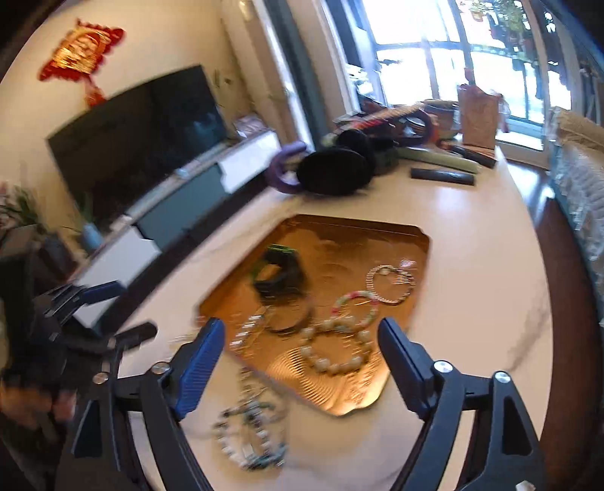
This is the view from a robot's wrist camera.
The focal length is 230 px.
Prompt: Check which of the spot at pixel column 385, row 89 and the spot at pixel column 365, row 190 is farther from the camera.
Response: Of the spot at pixel column 385, row 89 and the spot at pixel column 365, row 190, the camera is farther from the spot at pixel column 385, row 89.

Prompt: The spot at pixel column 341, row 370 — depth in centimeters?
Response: The range from the camera to the spot at pixel column 341, row 370 is 19.7 centimeters.

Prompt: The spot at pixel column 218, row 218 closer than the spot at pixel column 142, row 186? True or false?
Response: False.

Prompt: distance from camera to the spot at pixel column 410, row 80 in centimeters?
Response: The estimated depth of the spot at pixel column 410, row 80 from the camera is 226.5 centimeters.

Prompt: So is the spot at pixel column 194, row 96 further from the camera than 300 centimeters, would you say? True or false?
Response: False.

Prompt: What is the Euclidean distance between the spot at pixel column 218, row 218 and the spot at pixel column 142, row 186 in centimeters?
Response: From the spot at pixel column 218, row 218 to the spot at pixel column 142, row 186 it is 55.4 centimeters.

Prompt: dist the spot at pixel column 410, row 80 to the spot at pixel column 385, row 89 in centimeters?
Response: In the real scene, the spot at pixel column 410, row 80 and the spot at pixel column 385, row 89 are separated by 41.2 centimeters, point to point.

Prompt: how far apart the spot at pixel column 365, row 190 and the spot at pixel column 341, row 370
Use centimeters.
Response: In the real scene, the spot at pixel column 365, row 190 and the spot at pixel column 341, row 370 are separated by 34.9 centimeters, point to point.

